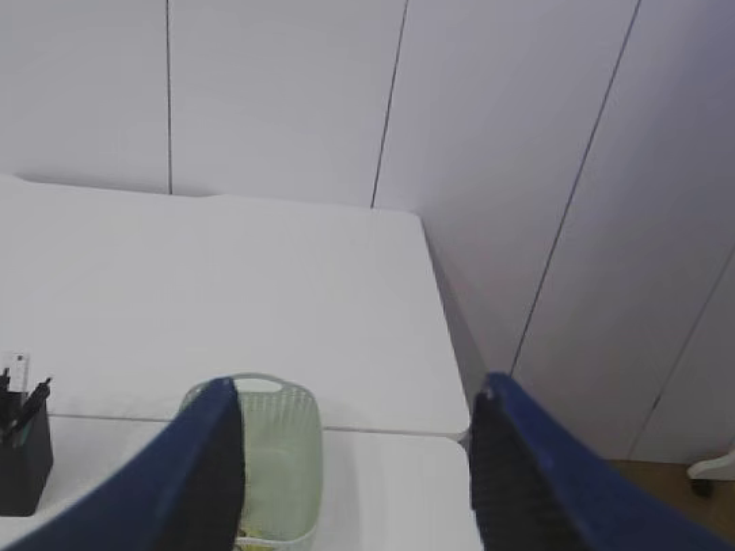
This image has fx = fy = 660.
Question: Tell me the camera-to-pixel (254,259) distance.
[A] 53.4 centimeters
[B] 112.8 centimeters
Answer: B

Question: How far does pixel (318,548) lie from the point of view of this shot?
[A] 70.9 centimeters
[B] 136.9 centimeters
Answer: A

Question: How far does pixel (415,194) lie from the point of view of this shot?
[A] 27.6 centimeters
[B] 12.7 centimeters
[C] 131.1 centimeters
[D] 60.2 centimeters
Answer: C

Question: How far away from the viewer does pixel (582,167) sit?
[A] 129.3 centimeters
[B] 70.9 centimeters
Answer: A

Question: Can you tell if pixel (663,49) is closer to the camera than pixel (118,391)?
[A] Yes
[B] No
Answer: B

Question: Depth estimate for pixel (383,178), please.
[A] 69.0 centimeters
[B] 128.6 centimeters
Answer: B

